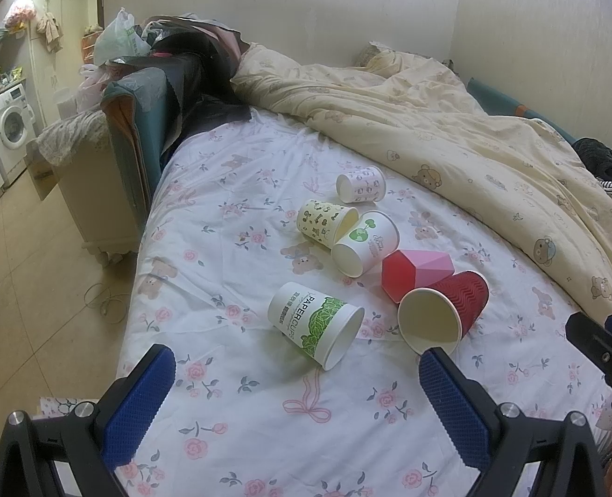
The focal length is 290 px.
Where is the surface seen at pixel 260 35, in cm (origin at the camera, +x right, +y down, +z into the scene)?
(-22.6, -114.2, 120.9)

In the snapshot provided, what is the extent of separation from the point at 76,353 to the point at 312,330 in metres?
0.89

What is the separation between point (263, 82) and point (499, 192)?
0.79 meters

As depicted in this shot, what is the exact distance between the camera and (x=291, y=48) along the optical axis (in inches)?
50.77

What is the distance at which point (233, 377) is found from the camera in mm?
262

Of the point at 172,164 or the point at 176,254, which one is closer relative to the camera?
the point at 176,254

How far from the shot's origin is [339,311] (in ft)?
0.86

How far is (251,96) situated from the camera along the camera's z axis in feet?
2.96

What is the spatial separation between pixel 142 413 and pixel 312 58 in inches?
66.41

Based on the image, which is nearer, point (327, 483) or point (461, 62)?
point (327, 483)

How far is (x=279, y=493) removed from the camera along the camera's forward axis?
0.583 ft

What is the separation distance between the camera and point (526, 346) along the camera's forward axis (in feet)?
1.03

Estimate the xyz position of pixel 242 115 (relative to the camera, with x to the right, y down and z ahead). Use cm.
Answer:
(-19.2, -41.7, 81.6)

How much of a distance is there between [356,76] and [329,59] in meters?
0.37

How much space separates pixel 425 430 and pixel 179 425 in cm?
24.6

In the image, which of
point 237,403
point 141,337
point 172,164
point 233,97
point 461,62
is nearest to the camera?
point 237,403

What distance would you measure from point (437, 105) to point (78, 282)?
160.7 cm

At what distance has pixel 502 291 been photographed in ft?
1.27

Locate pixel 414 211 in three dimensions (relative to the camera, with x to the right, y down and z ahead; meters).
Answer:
(0.211, -0.074, 0.528)

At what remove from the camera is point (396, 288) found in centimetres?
35.0

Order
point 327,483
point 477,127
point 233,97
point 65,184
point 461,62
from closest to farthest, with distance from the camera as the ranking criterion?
point 327,483 < point 65,184 < point 477,127 < point 233,97 < point 461,62

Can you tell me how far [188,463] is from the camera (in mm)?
180

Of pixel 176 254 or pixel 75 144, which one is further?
pixel 75 144
